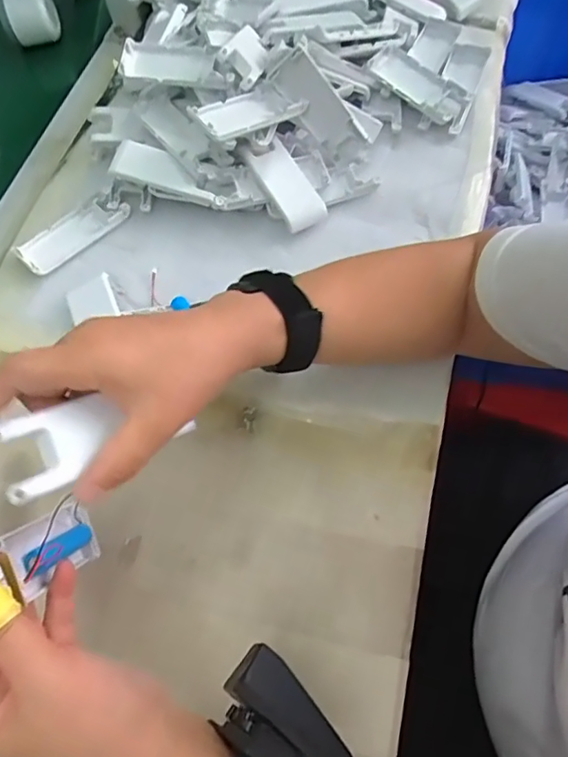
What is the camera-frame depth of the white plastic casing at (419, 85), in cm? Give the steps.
Opposite edges: (370, 59), (465, 117)
Physical size parallel to the image plane: about 11.0 cm
Size in pixels = sqrt((465 - 370)^2 + (117 - 59)^2) = 111 px
Focal length: about 540 px
Distance = focal length * physical size / size in pixels = 540 * 11.0 / 111 = 53.5 cm
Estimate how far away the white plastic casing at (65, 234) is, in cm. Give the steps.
Opposite edges: (26, 266), (123, 201)
Physical size parallel to the image plane: about 10.7 cm
Size in pixels = sqrt((123 - 26)^2 + (266 - 201)^2) = 117 px
Distance = focal length * physical size / size in pixels = 540 * 10.7 / 117 = 49.4 cm
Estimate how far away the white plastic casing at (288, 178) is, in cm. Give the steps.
Opposite edges: (243, 145), (303, 230)
Physical size parallel to the image plane: about 9.4 cm
Size in pixels = sqrt((303 - 243)^2 + (230 - 145)^2) = 104 px
Distance = focal length * physical size / size in pixels = 540 * 9.4 / 104 = 48.8 cm
